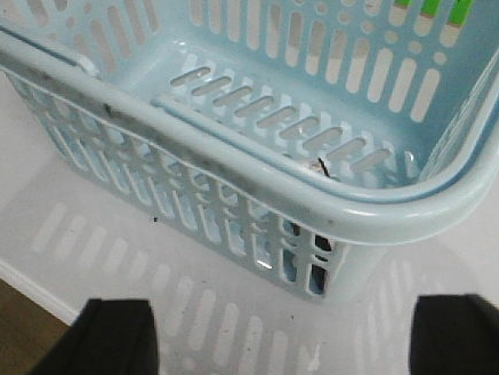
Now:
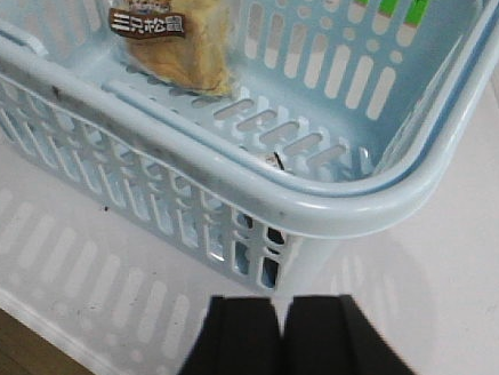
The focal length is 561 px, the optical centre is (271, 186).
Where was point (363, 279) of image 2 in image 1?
[412, 285]
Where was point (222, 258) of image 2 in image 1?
[269, 266]
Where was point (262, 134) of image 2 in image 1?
[305, 141]
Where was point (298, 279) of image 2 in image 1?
[347, 286]
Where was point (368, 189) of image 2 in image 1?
[417, 194]
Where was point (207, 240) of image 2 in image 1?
[254, 248]
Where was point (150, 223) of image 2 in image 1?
[197, 232]
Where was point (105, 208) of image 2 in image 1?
[154, 219]
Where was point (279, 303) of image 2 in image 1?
[328, 309]
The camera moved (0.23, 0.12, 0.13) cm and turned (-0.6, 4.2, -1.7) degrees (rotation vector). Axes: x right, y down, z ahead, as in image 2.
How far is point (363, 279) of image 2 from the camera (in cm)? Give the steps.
Same point in image 1: (412, 285)
Lens distortion: small
Without the rotation = (412, 285) rotated by (0.6, -4.2, 1.7) degrees = (366, 281)
Parallax in x = 366 - 363 = 3 px, too small to triangulate
Depth by eye ≈ 40.7 cm
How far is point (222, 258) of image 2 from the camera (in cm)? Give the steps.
Same point in image 1: (269, 266)
Lens distortion: small
Without the rotation = (269, 266) rotated by (0.6, -4.2, 1.7) degrees = (226, 260)
Parallax in x = 226 - 222 = 4 px, too small to triangulate
Depth by eye ≈ 37.6 cm
